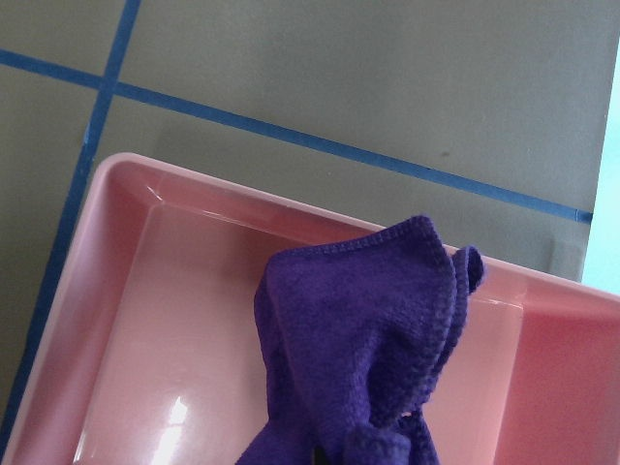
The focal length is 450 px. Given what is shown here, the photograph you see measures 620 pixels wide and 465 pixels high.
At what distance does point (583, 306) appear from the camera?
0.298 metres

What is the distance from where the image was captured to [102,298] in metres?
0.266

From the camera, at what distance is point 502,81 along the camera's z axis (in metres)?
0.376

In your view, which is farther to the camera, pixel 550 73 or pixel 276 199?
pixel 550 73

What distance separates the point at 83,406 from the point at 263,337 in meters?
0.160

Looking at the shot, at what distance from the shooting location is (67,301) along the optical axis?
21.2 cm

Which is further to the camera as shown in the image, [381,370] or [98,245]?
[98,245]

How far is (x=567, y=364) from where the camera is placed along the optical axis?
31.4cm

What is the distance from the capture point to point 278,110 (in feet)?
1.117

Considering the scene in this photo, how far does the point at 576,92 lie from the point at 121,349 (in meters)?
0.421

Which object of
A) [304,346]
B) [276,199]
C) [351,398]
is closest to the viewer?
[351,398]

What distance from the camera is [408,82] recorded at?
361 millimetres

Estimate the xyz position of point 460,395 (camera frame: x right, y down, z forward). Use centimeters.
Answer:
(11.6, 12.8, 34.8)

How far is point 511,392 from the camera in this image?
353mm

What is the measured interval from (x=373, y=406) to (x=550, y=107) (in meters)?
0.342

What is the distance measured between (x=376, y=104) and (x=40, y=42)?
0.812 feet

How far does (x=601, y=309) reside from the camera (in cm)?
28.9

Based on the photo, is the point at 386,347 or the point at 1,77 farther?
the point at 1,77

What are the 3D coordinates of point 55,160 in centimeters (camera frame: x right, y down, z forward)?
(-17.7, -4.9, 31.1)

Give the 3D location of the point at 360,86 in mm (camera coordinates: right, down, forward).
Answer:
(39, -114, 354)

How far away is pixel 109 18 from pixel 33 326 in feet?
0.731

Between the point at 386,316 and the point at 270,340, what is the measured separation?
66mm

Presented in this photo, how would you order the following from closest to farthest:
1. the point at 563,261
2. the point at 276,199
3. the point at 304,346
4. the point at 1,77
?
the point at 304,346 < the point at 276,199 < the point at 1,77 < the point at 563,261
